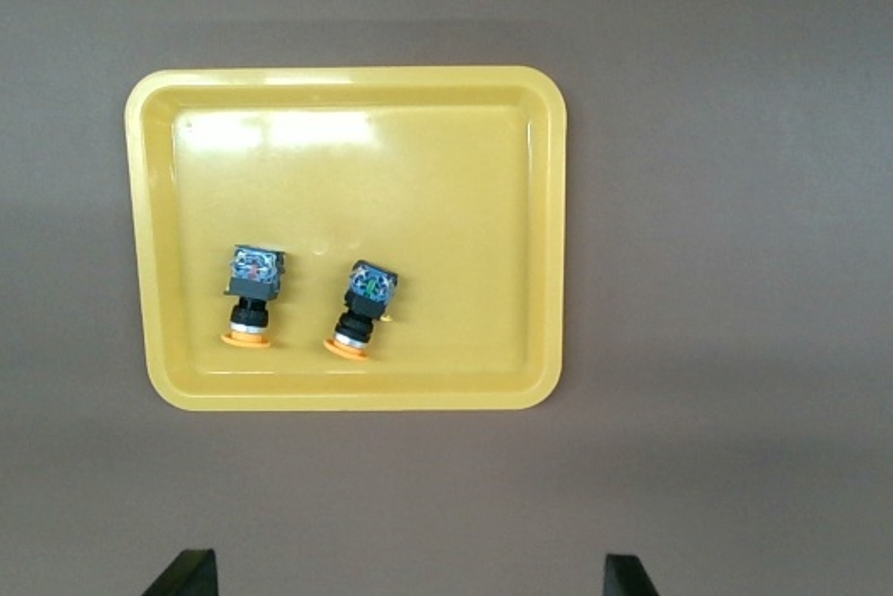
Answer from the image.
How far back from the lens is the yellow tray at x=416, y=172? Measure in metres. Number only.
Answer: 0.528
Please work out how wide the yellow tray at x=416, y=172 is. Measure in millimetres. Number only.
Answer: 338
